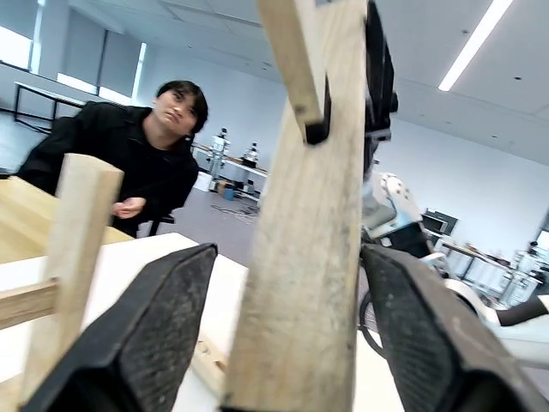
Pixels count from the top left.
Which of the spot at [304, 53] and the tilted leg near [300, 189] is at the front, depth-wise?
spot at [304, 53]
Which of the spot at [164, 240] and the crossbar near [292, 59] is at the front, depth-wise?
crossbar near [292, 59]
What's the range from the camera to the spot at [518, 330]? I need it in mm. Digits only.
282
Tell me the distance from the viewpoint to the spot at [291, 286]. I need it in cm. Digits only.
8.7
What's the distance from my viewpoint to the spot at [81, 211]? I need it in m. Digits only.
0.192
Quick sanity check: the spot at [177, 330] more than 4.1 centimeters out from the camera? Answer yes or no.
Yes
